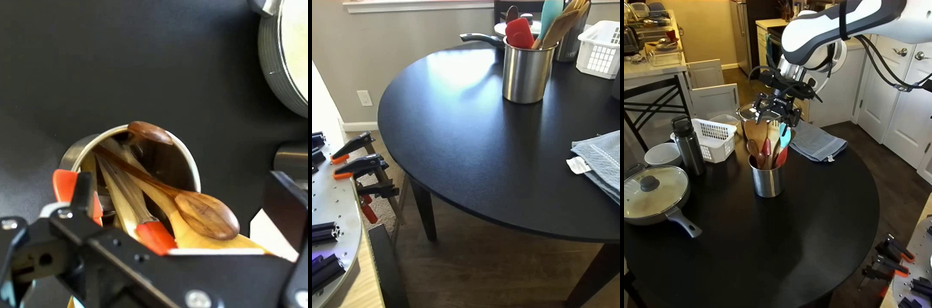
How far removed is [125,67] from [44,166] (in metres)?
0.191

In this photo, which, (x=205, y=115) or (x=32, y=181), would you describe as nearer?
(x=32, y=181)

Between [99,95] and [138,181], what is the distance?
0.526 feet

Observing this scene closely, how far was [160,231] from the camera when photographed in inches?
12.96

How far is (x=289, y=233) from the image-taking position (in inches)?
5.62

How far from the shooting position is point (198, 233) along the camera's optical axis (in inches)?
12.42

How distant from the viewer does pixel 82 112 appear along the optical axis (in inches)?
17.75

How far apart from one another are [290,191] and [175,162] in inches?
8.48

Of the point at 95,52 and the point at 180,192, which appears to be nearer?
the point at 180,192

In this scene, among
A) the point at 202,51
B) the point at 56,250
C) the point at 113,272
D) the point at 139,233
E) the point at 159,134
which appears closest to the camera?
the point at 113,272

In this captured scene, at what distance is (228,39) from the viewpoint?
21.54 inches

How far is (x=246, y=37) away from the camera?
1.841ft

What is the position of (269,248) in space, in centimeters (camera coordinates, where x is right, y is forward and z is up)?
(18.5, 52.9, -15.3)

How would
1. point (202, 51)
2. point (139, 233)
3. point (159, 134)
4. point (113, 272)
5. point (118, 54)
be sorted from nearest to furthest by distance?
point (113, 272) → point (159, 134) → point (139, 233) → point (118, 54) → point (202, 51)

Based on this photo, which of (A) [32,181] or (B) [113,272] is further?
(A) [32,181]

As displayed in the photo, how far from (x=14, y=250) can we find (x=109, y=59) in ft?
1.347

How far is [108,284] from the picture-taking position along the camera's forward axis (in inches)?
3.82

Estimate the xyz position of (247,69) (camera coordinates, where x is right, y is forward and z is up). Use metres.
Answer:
(0.161, 0.563, 0.146)

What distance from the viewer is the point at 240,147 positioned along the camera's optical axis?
1.837ft

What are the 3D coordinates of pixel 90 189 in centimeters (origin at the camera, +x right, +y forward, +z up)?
(-2.8, 13.5, -1.6)

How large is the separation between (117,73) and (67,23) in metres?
0.099

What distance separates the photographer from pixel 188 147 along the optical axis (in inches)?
20.48

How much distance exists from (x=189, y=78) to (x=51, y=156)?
25.4 centimetres
